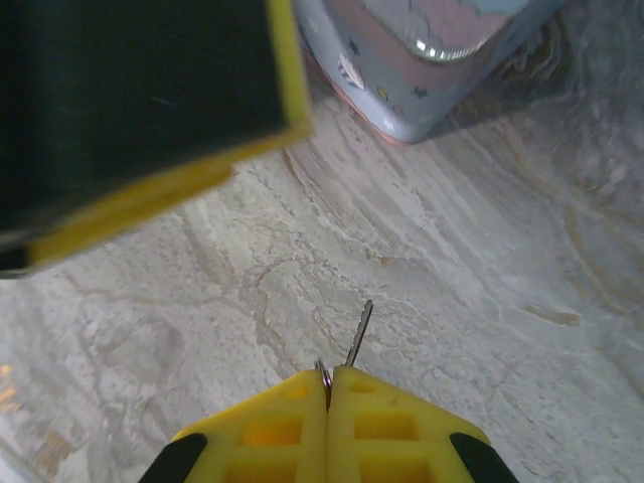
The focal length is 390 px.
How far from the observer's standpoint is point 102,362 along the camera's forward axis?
17.9 cm

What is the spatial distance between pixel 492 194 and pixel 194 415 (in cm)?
16.7

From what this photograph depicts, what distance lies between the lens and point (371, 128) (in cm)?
18.5

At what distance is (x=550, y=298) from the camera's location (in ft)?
0.57

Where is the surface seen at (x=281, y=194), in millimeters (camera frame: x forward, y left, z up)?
(184, 20, 22)

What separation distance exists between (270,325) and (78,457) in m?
0.10

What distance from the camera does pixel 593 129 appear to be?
0.18 metres

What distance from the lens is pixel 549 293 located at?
0.17m

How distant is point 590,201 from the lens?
0.18 metres

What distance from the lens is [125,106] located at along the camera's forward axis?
1.78 inches

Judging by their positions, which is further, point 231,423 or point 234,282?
point 234,282

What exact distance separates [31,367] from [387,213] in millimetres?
179

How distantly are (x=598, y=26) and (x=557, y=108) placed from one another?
4.5cm

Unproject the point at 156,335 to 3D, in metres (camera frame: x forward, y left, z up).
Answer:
(0.179, 0.076, -0.043)

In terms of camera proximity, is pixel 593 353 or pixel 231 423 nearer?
pixel 231 423

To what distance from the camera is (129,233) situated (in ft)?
0.61

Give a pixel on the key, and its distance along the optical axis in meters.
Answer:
(358,334), 0.174 meters
